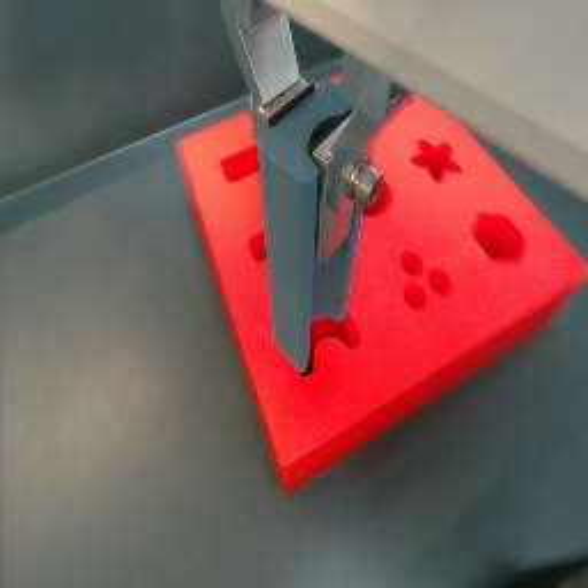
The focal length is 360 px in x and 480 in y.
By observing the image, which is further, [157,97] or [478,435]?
[157,97]

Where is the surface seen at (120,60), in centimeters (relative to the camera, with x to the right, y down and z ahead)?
(-16.1, -16.9, 34.2)

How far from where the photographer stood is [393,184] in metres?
0.28

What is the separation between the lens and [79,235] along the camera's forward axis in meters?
0.33

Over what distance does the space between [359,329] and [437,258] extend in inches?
2.81

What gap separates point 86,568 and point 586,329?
372 mm

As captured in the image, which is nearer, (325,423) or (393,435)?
(325,423)

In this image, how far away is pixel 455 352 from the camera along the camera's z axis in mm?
215

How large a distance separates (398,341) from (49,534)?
9.21 inches

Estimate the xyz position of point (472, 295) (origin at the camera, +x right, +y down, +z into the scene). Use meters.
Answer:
(0.120, 0.001, 0.232)

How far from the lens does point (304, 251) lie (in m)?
0.14

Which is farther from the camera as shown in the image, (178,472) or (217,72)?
(217,72)

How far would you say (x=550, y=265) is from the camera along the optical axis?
0.24m

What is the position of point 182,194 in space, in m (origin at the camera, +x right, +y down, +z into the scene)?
(-0.103, -0.073, 0.350)

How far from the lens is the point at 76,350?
277 millimetres

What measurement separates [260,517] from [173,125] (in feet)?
1.05

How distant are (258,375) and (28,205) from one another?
11.49 inches

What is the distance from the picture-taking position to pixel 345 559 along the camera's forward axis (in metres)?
0.21

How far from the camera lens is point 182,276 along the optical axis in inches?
12.04

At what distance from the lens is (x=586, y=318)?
0.28 m

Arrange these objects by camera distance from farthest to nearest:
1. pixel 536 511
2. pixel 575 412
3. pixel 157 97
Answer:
pixel 157 97, pixel 575 412, pixel 536 511

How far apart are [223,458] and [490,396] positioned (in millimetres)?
190

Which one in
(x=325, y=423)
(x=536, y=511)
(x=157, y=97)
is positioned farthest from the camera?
(x=157, y=97)
